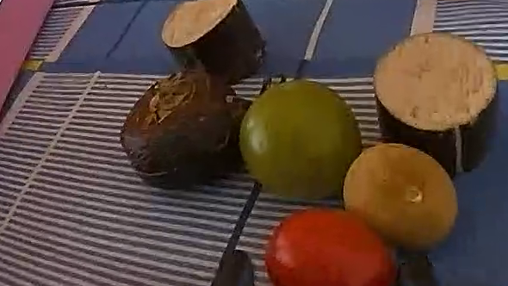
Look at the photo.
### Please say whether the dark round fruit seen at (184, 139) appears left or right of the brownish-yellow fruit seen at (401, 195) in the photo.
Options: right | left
left

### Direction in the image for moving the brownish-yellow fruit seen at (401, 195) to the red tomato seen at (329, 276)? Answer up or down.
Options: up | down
down

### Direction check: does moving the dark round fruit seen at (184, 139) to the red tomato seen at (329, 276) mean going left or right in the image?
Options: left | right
right

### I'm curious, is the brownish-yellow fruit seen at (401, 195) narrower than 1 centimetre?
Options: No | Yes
No

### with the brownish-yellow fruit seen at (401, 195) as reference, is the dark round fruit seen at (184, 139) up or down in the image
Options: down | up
up

